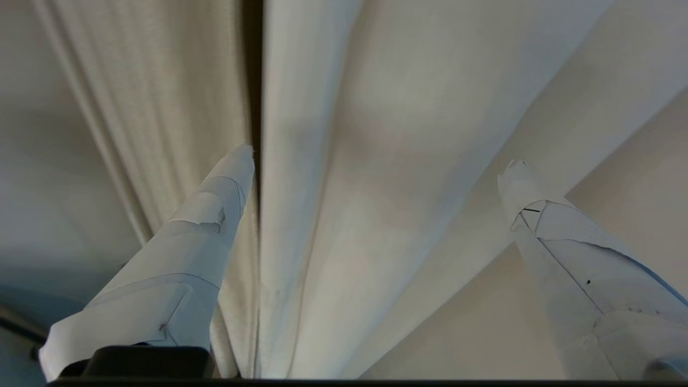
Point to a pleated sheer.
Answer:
(135, 107)

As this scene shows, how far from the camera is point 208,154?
322 mm

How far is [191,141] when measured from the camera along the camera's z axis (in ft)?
1.016
